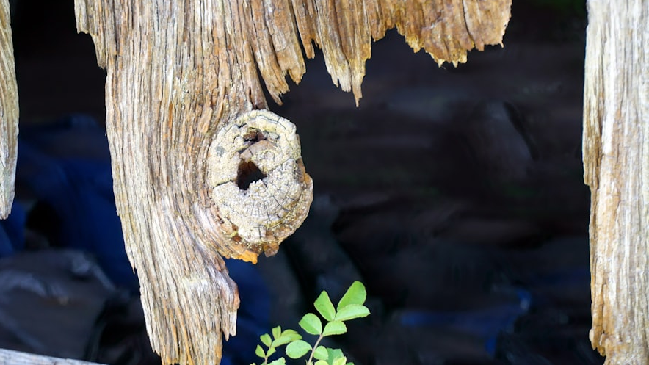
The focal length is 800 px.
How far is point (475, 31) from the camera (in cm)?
28.2
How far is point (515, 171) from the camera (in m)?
0.368
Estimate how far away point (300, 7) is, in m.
0.298
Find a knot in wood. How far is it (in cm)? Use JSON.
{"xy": [258, 180], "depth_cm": 29.7}
